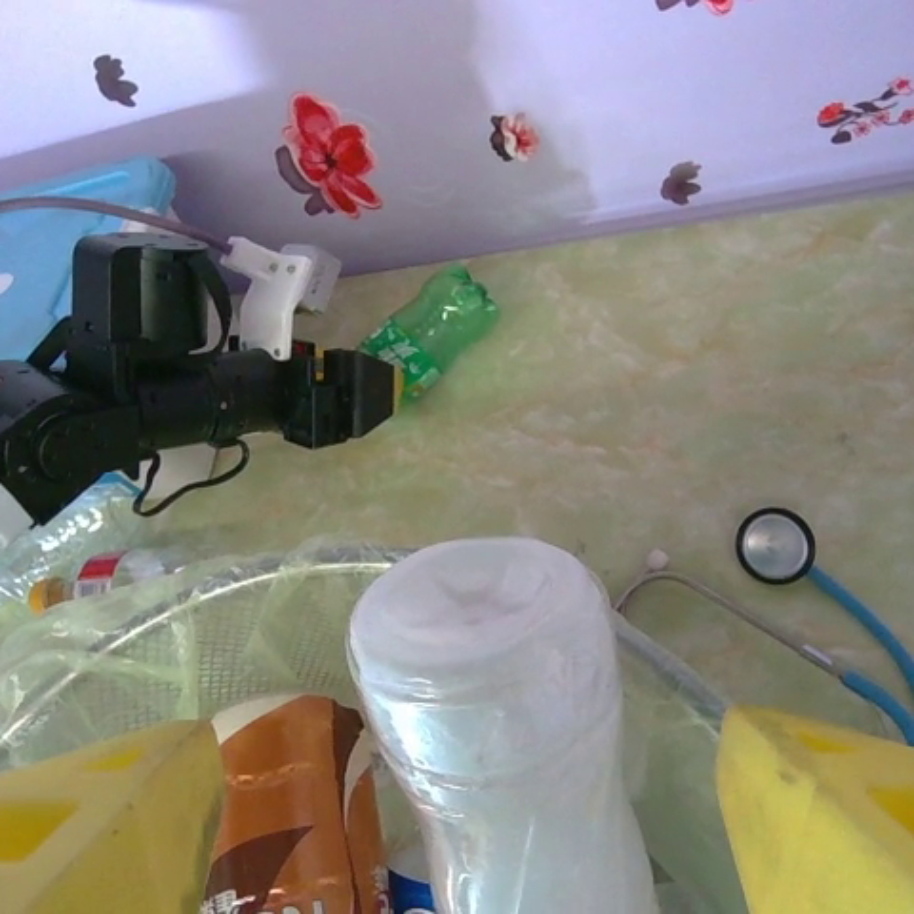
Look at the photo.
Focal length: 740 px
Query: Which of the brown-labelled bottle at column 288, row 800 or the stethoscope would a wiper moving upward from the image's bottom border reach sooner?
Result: The brown-labelled bottle.
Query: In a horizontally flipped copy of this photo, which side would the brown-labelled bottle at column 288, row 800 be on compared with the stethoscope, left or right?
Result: Right.
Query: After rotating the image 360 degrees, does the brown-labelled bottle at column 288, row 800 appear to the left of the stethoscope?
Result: Yes.
